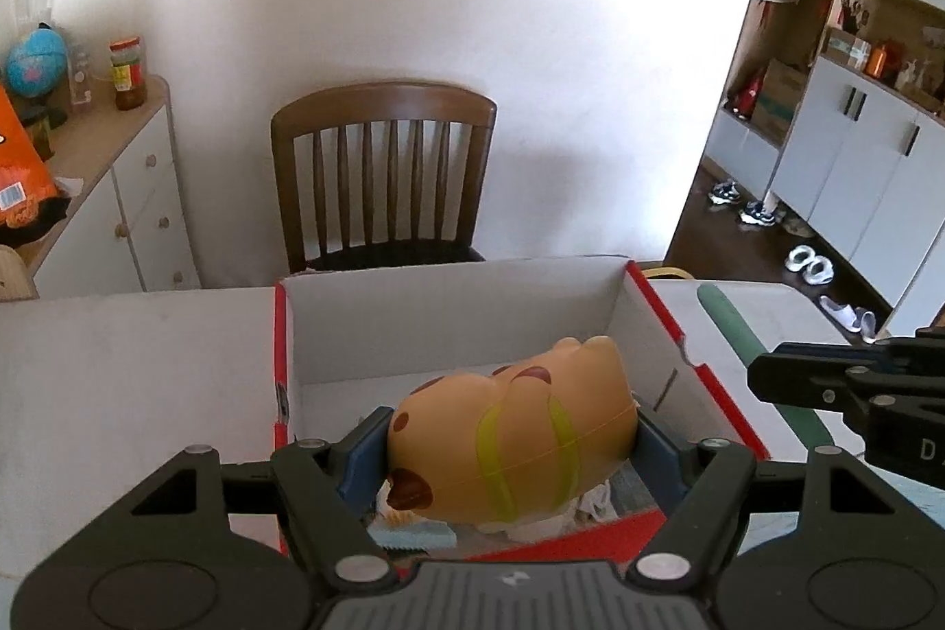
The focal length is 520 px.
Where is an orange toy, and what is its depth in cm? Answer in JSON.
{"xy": [509, 445], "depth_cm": 11.8}
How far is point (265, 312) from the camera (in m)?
0.450
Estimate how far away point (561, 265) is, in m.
0.400
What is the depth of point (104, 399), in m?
0.332
